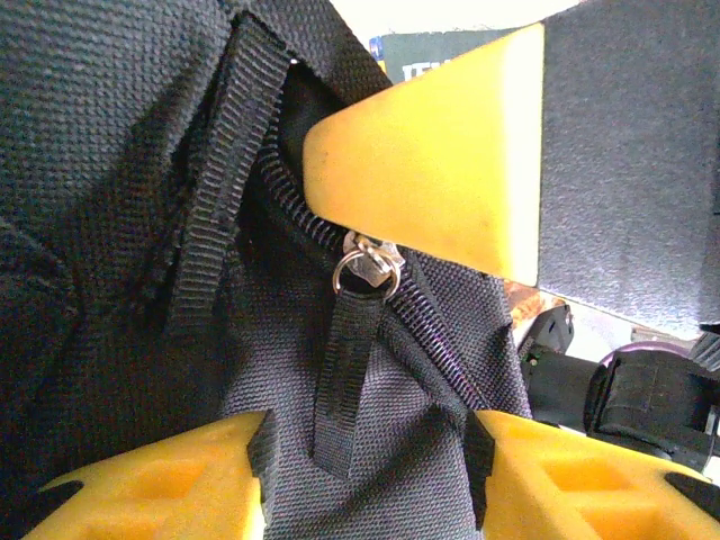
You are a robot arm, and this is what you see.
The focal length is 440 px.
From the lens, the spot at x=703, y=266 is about 6.8 centimetres away.
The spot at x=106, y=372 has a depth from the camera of 8.4 centimetres.
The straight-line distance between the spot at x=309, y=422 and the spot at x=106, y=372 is 4.9 centimetres.
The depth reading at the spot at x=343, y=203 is 7.4 centimetres.
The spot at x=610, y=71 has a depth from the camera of 6.0 centimetres.
